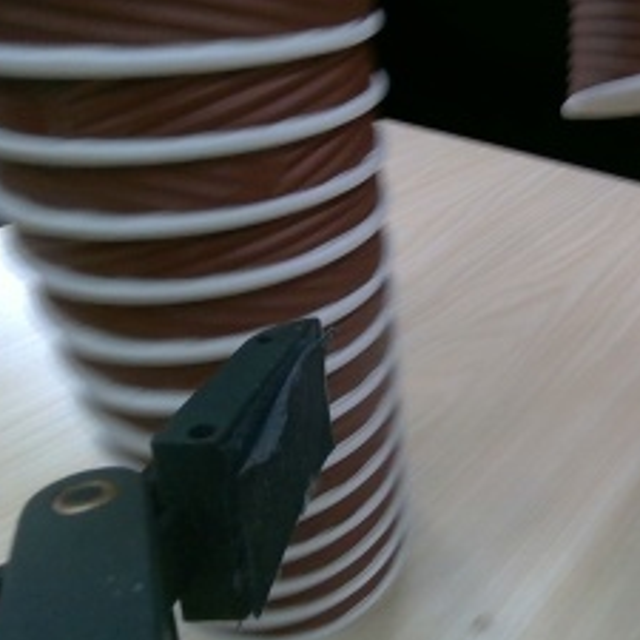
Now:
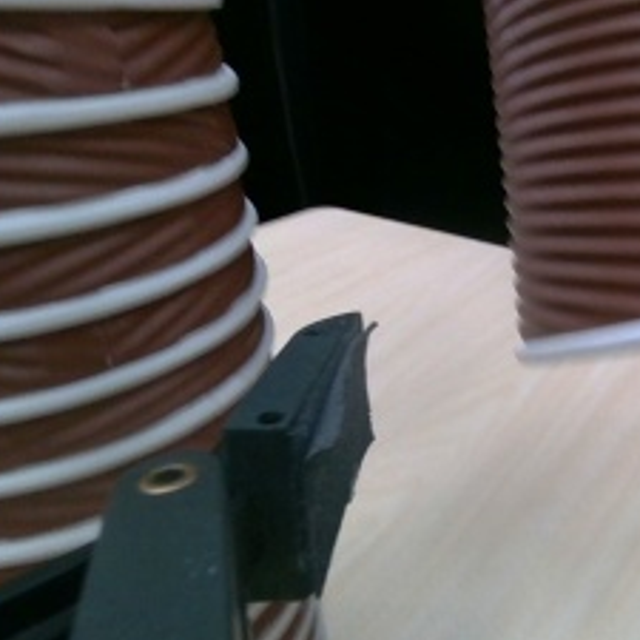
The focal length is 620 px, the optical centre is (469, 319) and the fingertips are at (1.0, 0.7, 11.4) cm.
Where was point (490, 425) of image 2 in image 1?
[545, 320]
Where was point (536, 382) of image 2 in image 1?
[586, 285]
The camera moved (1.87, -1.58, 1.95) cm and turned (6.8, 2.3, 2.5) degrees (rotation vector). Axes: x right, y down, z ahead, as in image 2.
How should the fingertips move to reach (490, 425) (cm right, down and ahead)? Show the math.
Match in image 1: (545, 320)
Lens distortion: small
With the camera's turn undone = (545, 320) rotated by (-6.8, -2.3, -2.5) degrees = (522, 391)
Shift in y = 391 - 425 = -34 px
Pixels from centre = 391 - 319 = 72 px
Depth = (focal length × move down - pixels from centre × move ahead) / shift = (620 × (-1.58) - 72 × 1.95) / (-34) = (-979.6 - 140.4) / (-34) = -1120 / (-34) = 32.9 cm
Right of the camera = (x - centre x) × depth / focal length = (490 - 469) × 32.9 / 620 = 1.1 cm
Down from the camera = (y - centre y) × depth / focal length = (425 - 319) × 32.9 / 620 = 5.6 cm
From the fingertips = (right, down, depth) - fingertips = (1.1, 5.6, 32.9) - (1.0, 0.7, 11.4) = (0.1, 4.9, 21.5) cm
If I closed now, would that point be between the fingertips? no
